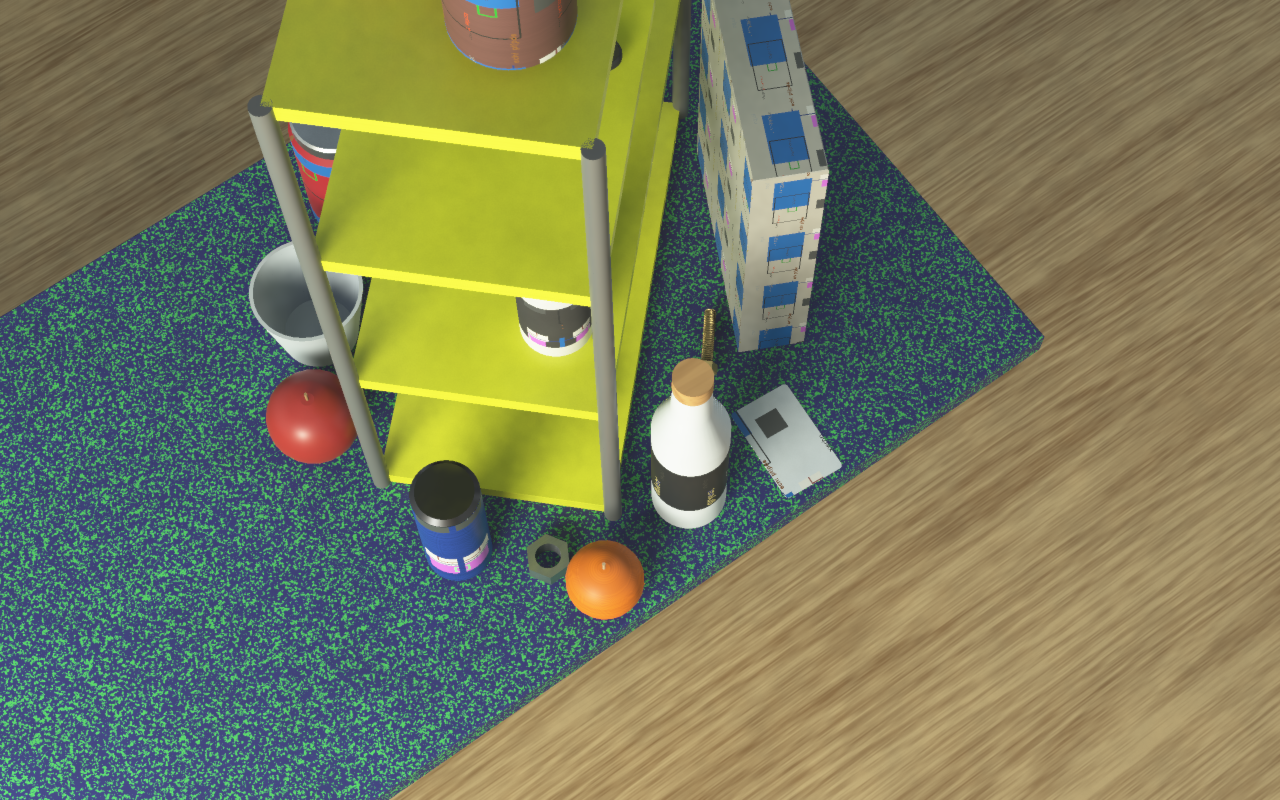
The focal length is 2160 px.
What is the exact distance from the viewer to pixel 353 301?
5.815ft

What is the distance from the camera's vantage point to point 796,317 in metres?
1.741

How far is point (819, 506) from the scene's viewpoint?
97.74 inches

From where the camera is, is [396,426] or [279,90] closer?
[279,90]

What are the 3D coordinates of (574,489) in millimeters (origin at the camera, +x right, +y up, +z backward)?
(-52, -71, -1724)

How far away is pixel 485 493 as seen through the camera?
1735mm

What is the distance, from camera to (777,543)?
2.465 metres

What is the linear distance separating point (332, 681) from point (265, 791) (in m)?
0.098

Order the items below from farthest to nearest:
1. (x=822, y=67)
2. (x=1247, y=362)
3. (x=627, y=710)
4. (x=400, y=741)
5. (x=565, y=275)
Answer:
(x=822, y=67), (x=1247, y=362), (x=627, y=710), (x=400, y=741), (x=565, y=275)

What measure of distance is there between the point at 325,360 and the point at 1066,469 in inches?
41.49

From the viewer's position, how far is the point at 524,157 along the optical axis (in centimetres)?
141.0

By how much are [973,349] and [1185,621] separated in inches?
30.70

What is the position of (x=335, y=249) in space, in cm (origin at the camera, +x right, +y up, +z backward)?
(-19.5, 9.7, -138.5)

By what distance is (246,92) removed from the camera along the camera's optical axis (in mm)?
2706

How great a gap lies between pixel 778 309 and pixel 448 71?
1.843 ft

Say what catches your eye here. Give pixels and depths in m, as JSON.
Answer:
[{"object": "cup", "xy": [295, 308], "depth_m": 1.800}, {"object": "card", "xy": [786, 440], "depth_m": 1.753}]

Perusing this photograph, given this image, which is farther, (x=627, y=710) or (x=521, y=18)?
(x=627, y=710)

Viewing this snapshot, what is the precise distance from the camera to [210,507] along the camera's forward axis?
1.735m
